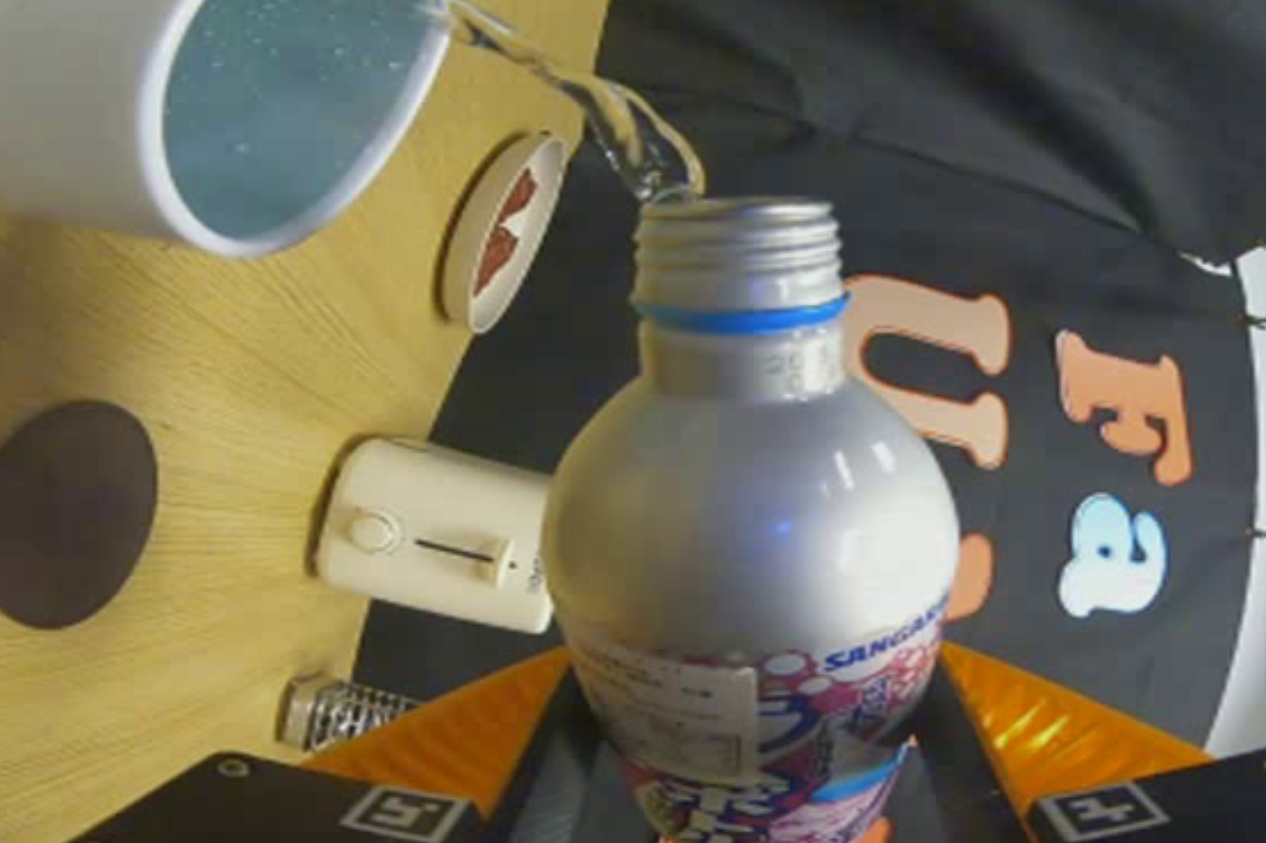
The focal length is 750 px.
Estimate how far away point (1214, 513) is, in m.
0.99
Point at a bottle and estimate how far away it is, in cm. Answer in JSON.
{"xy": [752, 520], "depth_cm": 9.2}
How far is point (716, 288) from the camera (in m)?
0.09
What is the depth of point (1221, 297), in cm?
109.4
